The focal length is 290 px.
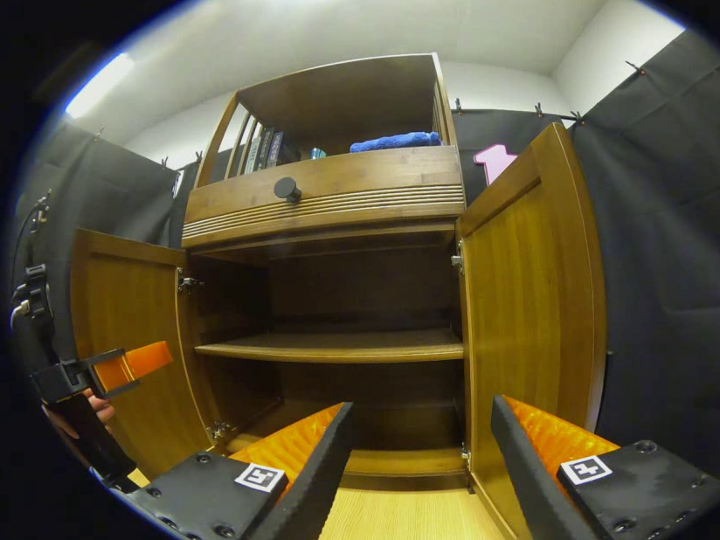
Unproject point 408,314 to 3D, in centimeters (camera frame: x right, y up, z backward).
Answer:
(13.7, -14.3, -77.8)

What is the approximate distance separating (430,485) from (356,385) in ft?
1.351

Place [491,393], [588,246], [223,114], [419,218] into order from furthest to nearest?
[223,114], [419,218], [491,393], [588,246]

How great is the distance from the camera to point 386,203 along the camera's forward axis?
1.416ft

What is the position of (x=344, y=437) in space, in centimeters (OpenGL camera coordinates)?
(-1.2, -9.5, -11.8)

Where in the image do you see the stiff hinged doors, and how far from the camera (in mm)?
(533,313), 181 mm

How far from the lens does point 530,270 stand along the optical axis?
0.601 ft

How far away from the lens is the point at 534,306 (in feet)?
0.591

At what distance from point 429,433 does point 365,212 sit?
22.84 inches

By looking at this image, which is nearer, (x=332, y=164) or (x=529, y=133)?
(x=332, y=164)

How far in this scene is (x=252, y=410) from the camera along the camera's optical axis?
0.635 m

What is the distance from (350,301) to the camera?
2.668ft

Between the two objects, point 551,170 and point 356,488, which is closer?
point 551,170

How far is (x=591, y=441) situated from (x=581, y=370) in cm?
6.5

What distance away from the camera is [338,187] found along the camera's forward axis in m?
0.452

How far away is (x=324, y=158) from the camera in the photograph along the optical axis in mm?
472

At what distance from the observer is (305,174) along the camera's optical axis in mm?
472

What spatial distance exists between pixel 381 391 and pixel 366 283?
0.371 metres
